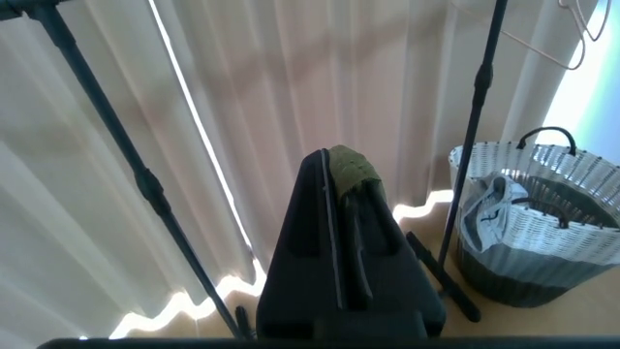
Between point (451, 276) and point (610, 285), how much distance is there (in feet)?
1.68

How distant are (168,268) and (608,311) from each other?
145.1cm

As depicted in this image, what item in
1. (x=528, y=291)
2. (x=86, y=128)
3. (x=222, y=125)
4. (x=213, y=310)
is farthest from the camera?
(x=213, y=310)

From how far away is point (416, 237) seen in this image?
50.76 inches

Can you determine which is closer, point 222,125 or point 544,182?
point 222,125

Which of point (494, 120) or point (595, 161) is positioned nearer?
point (595, 161)

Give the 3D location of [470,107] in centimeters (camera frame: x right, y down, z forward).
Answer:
(60.6, -24.3, 114.6)

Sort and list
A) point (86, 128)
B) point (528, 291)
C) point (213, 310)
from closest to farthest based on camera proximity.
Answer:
1. point (86, 128)
2. point (528, 291)
3. point (213, 310)

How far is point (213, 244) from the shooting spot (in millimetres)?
1113

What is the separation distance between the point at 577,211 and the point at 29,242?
1615 millimetres

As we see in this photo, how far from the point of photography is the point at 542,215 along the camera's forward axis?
2.568ft

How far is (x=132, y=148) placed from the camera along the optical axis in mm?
466

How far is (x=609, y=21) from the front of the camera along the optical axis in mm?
1047

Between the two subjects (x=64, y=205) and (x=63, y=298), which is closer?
(x=64, y=205)

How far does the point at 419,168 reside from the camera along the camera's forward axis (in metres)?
1.25

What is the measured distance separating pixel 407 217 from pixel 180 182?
950 millimetres

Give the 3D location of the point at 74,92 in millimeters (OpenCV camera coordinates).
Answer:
(-473, -166, 643)

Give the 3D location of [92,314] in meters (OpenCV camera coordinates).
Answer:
(-0.733, 0.488, 1.078)

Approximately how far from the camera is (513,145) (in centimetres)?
100.7

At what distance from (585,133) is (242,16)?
1404mm

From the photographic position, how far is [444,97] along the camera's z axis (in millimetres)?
1068

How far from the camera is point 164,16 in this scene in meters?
0.62

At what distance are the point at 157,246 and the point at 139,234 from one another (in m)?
0.07
